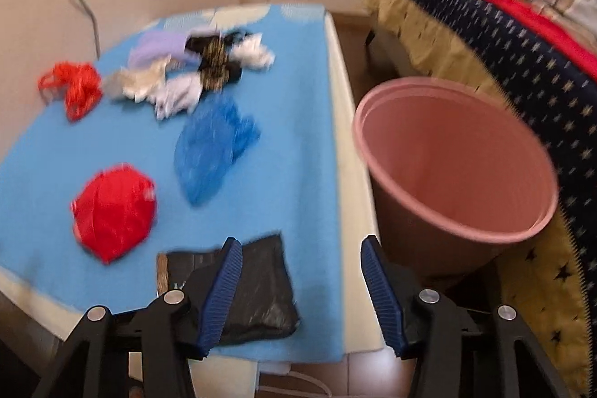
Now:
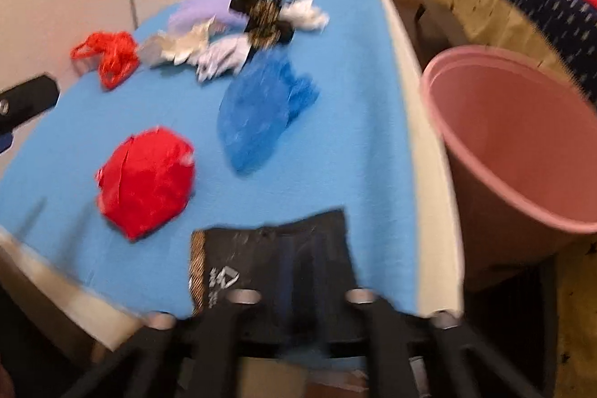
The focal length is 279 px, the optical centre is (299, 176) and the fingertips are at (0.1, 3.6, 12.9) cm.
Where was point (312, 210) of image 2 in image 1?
[254, 235]
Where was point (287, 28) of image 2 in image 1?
[236, 67]
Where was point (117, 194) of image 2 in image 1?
[91, 223]
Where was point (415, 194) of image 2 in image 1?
[339, 220]
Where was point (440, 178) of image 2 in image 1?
[363, 206]
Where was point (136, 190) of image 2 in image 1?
[108, 221]
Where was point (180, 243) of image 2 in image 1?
[147, 264]
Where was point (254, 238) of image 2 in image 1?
[207, 258]
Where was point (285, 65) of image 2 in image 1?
[231, 108]
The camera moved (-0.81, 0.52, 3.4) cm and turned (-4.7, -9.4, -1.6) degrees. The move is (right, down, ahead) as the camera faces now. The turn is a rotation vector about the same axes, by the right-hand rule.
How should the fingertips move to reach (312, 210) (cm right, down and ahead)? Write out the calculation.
In image 1: (254, 235)
Lens distortion: too large to triangulate
Depth by eye ≈ 15.3 cm
Right of the camera = (x − centre x) × depth ÷ focal length = (312 − 299) × 15.3 ÷ 279 = 0.7 cm
Down from the camera = (y − centre y) × depth ÷ focal length = (210 − 176) × 15.3 ÷ 279 = 1.9 cm
From the fingertips = (right, down, depth) − fingertips = (0.7, 1.9, 15.3) − (0.1, 3.6, 12.9) = (0.6, -1.7, 2.4) cm
Would closing now pinch that exact spot? no
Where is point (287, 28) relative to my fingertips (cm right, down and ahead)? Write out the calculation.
In image 1: (236, 67)
Lens distortion: too large to triangulate
Depth by eye ≈ 27.1 cm
Right of the camera ≈ -1.3 cm
Down from the camera ≈ -16.1 cm
From the fingertips = (right, down, depth) − fingertips = (-1.3, -16.1, 27.1) − (0.1, 3.6, 12.9) = (-1.4, -19.7, 14.2) cm
Would closing now pinch that exact spot? no
